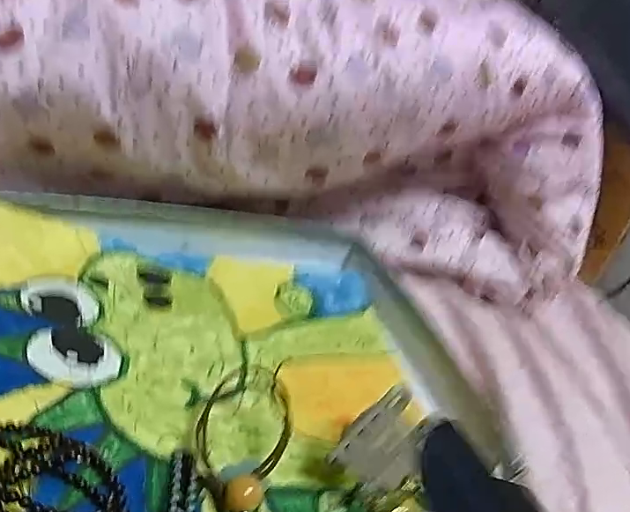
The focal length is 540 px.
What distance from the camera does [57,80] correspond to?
274 millimetres

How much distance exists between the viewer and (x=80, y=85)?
0.28 m

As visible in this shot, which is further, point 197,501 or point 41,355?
point 41,355

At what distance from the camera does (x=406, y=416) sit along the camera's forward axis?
0.879ft

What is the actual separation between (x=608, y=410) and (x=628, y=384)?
51 mm

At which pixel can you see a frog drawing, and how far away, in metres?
(167,354), 0.307 metres

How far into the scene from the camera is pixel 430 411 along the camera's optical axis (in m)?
0.36

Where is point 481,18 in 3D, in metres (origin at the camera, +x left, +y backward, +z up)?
(-0.149, -0.414, 0.197)

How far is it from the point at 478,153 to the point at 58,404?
434 mm

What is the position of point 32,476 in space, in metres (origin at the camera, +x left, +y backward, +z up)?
(0.123, -0.204, -0.100)

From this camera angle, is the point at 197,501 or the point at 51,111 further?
the point at 51,111

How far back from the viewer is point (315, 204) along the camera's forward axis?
503 millimetres

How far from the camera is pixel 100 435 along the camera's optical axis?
0.793 feet

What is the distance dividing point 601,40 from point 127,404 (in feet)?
1.97

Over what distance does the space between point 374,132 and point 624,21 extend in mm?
374

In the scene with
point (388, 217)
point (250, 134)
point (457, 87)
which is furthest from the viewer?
point (388, 217)

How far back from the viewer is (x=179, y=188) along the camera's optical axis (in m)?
0.38

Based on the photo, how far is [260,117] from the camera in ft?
1.13
